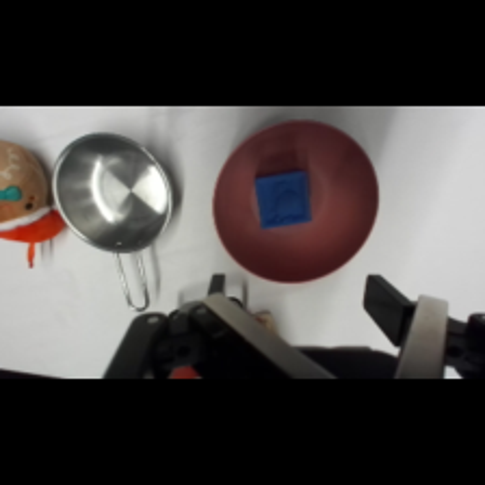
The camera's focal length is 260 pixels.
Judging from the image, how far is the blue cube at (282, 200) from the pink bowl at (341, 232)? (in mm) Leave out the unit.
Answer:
83
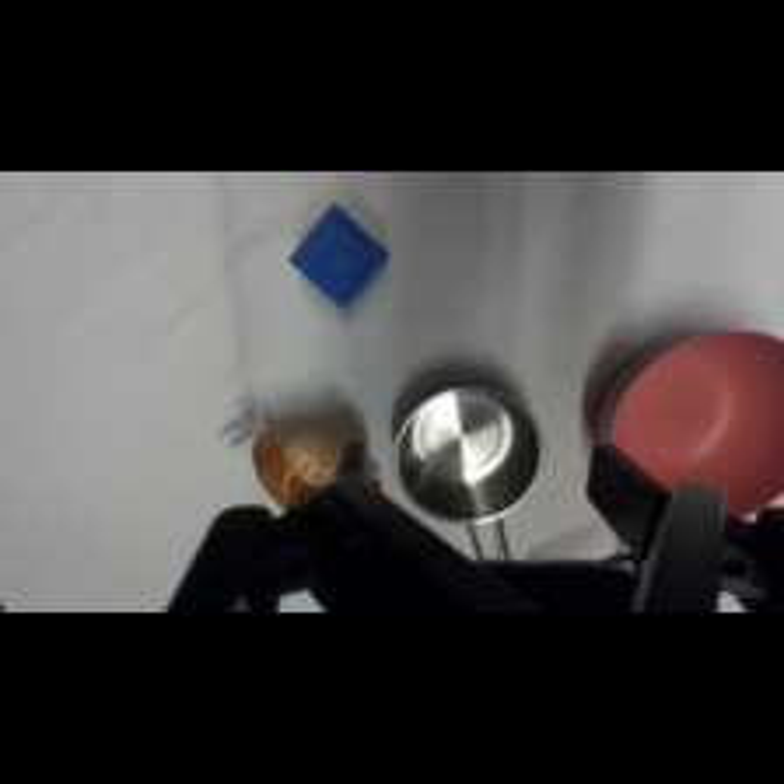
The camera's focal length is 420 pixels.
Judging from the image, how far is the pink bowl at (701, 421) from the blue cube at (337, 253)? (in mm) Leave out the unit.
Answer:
369
